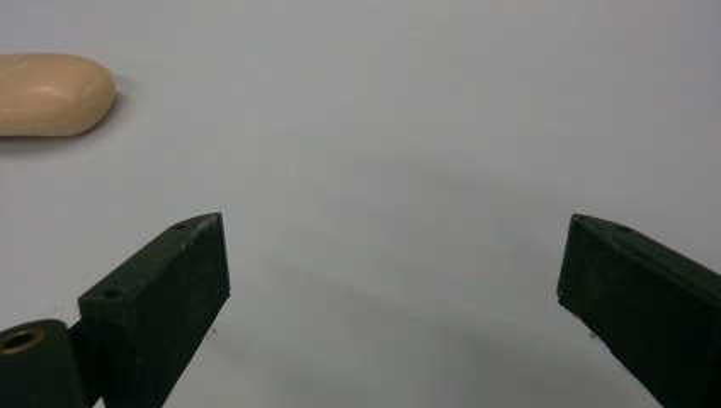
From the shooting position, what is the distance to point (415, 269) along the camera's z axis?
13.5cm

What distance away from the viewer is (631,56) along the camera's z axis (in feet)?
0.703

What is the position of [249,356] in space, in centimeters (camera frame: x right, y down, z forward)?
(-3.6, 4.9, 11.8)

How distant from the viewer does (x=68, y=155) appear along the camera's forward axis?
0.586 ft

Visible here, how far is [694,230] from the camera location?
141 millimetres

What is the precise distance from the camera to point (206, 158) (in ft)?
0.570

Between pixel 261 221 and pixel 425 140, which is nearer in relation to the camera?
pixel 261 221

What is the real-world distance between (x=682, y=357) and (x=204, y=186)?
16.3cm

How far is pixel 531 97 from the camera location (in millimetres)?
194

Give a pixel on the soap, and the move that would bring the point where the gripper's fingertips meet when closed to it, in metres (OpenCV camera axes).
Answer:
(51, 92), offset (-0.155, -0.059, 0.061)

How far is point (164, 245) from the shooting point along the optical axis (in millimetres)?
72

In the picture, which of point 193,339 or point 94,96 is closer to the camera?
point 193,339

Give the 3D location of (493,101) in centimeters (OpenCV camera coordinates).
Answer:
(7.0, -5.4, 19.3)

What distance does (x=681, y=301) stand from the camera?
6.1 cm

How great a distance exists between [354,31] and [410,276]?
17.8 centimetres

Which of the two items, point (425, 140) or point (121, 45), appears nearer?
point (425, 140)

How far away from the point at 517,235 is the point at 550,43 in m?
0.149

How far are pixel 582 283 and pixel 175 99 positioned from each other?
0.208 meters
